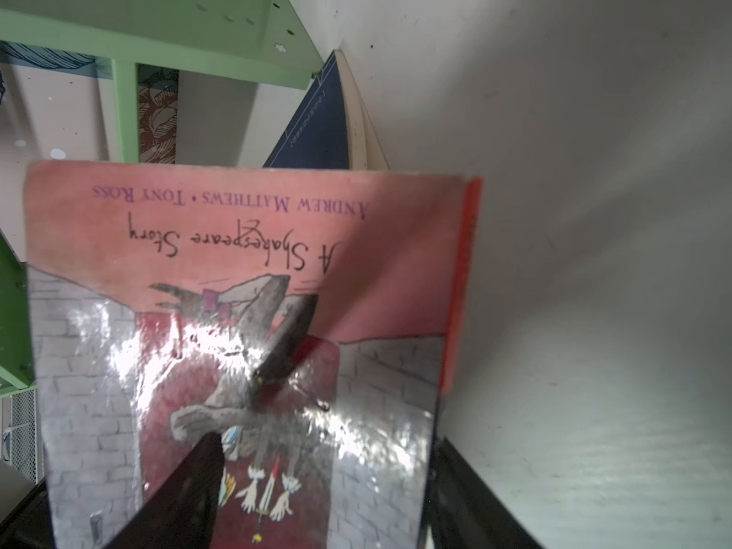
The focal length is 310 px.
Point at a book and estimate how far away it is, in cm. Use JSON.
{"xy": [187, 266], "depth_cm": 8.8}
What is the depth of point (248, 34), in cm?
19.2
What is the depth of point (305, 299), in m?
0.09
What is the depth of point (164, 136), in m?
0.63
